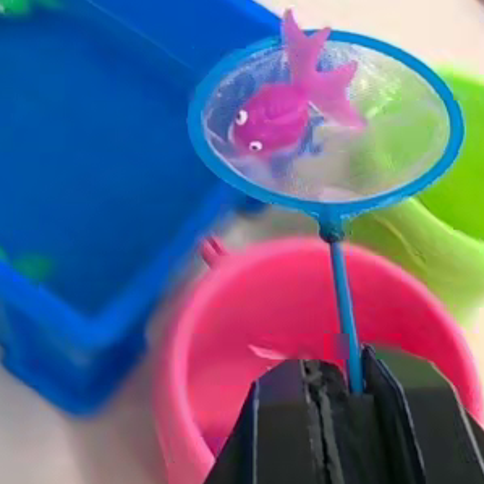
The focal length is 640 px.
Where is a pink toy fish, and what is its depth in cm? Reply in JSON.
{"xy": [271, 123], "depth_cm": 17.9}
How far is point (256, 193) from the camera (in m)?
0.165
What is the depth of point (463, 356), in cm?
23.0
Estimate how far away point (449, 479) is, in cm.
6.1
